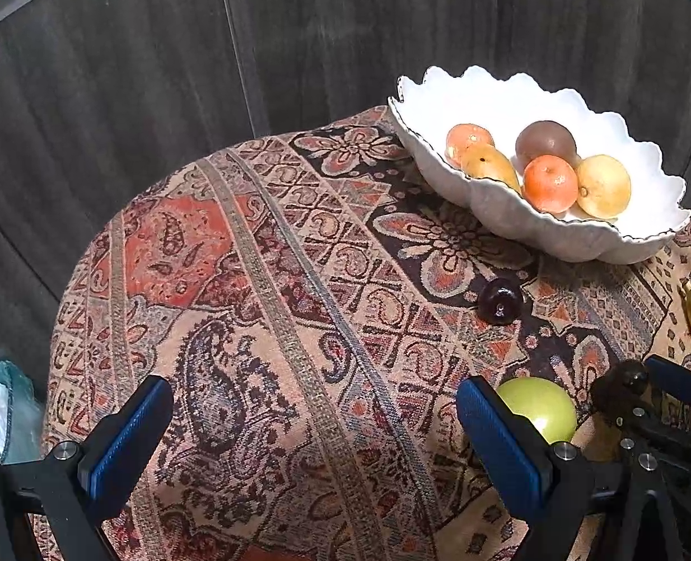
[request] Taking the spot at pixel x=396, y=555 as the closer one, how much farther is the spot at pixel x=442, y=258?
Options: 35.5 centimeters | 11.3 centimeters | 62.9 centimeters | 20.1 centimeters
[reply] 11.3 centimeters
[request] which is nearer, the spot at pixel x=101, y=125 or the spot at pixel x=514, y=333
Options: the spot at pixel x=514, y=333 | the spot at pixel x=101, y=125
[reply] the spot at pixel x=514, y=333
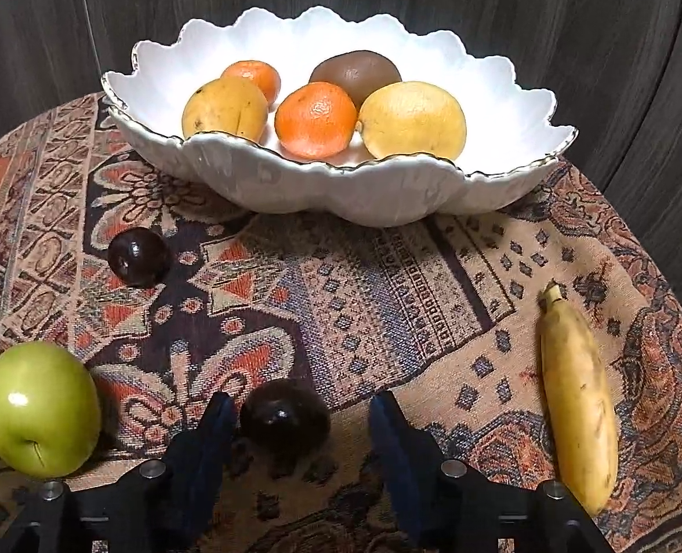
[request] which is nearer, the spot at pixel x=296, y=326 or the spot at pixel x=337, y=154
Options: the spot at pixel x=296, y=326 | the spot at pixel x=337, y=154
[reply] the spot at pixel x=296, y=326
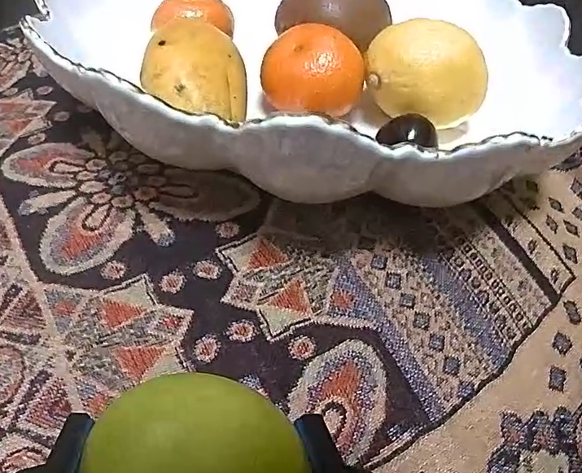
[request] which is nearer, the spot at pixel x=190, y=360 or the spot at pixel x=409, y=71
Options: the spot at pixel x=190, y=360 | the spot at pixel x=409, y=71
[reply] the spot at pixel x=190, y=360
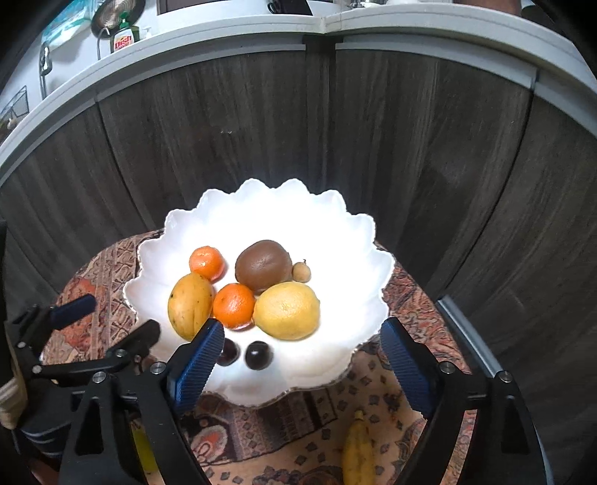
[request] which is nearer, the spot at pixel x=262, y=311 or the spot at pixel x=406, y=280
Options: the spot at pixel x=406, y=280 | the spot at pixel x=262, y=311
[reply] the spot at pixel x=262, y=311
